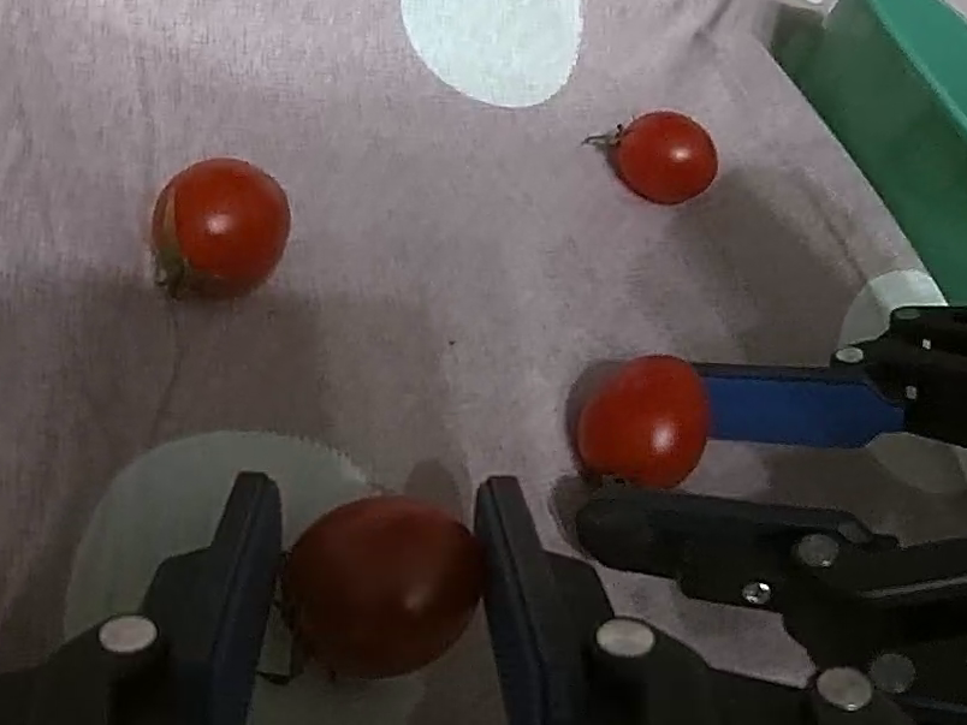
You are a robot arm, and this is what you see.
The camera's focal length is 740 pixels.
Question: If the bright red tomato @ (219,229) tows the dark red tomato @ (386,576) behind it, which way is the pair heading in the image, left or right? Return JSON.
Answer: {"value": "left"}

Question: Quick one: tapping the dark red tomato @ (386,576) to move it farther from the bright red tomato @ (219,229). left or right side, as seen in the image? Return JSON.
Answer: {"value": "left"}

